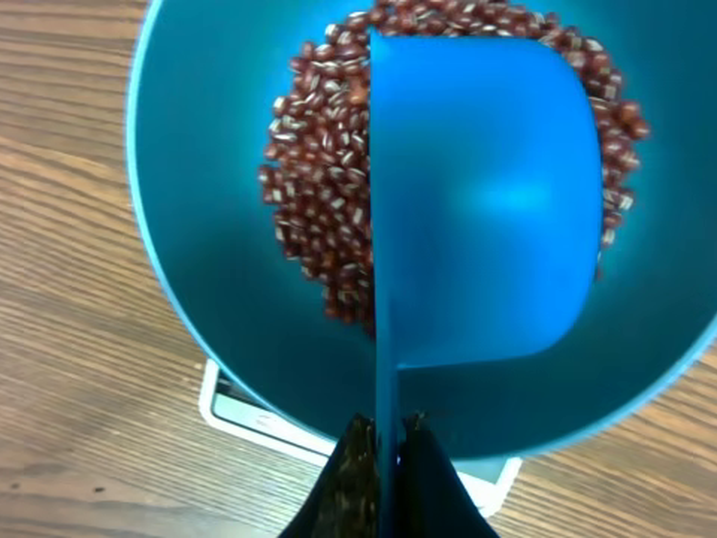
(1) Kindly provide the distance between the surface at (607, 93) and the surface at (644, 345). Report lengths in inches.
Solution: 3.3 inches.
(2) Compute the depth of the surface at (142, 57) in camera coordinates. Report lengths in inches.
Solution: 5.1 inches.
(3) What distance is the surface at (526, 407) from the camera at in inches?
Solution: 5.5 inches.
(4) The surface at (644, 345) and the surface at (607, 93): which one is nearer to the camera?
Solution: The surface at (644, 345).
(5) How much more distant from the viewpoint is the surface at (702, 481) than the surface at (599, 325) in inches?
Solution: 2.9 inches.
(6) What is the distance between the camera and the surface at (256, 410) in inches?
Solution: 9.2 inches.
